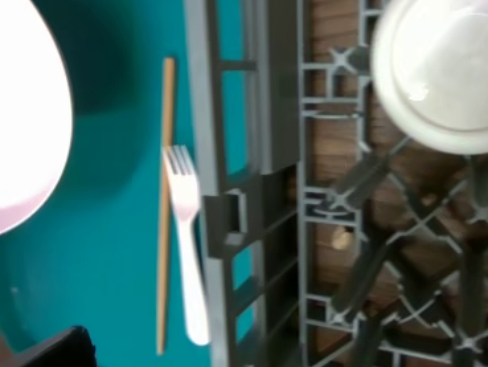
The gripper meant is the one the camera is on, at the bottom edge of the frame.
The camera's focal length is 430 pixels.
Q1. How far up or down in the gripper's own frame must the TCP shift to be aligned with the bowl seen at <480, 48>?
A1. Up: 59mm.

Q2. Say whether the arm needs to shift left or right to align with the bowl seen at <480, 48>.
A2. right

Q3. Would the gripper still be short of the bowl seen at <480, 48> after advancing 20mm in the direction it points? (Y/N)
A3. Y.

